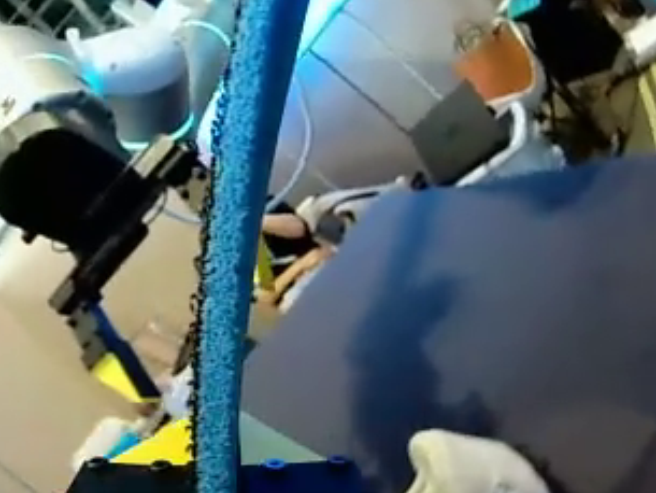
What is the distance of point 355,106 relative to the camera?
2134 mm

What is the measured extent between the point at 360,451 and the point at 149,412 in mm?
1467

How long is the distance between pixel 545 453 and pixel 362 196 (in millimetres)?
1340

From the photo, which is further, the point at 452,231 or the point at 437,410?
the point at 452,231

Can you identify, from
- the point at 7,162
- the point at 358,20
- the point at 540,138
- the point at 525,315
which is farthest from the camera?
the point at 358,20

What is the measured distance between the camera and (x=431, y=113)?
154.2cm

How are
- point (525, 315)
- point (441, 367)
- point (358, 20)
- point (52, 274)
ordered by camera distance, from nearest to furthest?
point (525, 315) < point (441, 367) < point (358, 20) < point (52, 274)

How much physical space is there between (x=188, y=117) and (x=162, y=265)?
1994 mm

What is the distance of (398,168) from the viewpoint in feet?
7.274

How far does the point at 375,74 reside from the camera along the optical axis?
206.0cm

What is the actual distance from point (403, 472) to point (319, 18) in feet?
5.826

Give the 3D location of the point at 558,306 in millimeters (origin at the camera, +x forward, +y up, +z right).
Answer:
(346, -49, 196)

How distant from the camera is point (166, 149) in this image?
24.5 cm

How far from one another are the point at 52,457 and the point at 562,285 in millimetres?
2558

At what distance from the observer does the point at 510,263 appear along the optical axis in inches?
17.67

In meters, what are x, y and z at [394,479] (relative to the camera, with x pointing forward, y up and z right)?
(0.354, -0.196, 0.066)

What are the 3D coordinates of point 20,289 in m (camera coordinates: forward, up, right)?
(2.238, -0.267, -1.793)

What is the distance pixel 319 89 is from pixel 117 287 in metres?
1.492

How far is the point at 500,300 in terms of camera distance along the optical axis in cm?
42.4

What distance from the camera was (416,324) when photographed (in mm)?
530

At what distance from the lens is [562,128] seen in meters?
1.923

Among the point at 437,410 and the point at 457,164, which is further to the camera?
the point at 457,164

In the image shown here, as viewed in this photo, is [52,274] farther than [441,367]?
Yes
